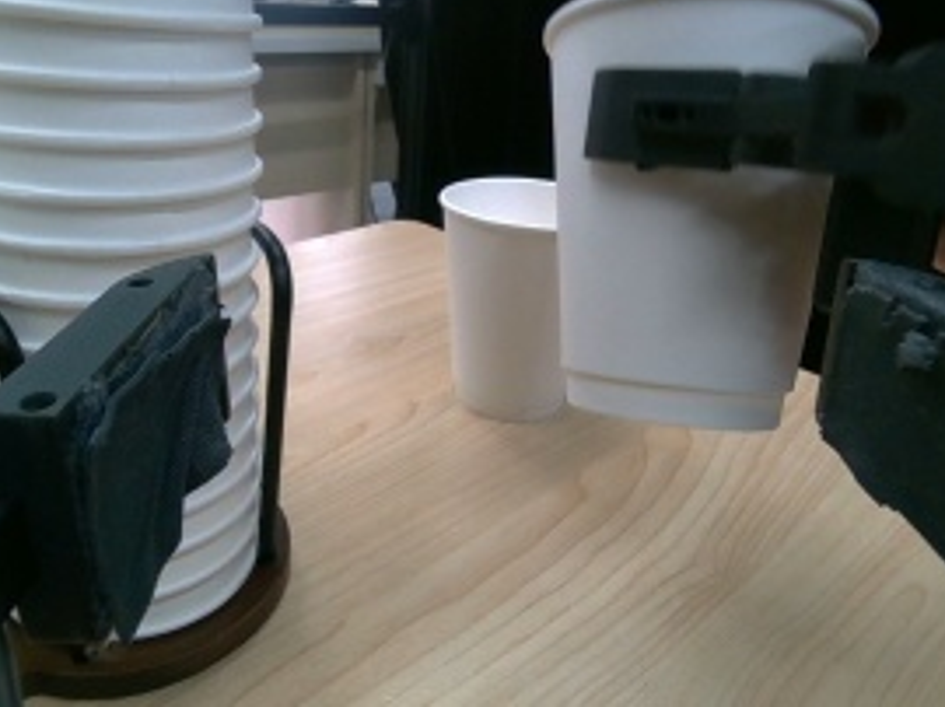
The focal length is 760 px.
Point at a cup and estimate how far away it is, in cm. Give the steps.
Pixel: (687, 243)
Endpoints: (558, 178), (822, 211)
Size in the image = √((822 − 558)² + (211 − 178)²) = 266 px
True size ≈ 6.6 cm
Distance = focal length × true size / size in the image = 760 × 6.6 / 266 = 18.9 cm
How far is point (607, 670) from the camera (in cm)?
25.2
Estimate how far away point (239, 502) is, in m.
0.250
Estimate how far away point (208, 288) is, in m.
0.098
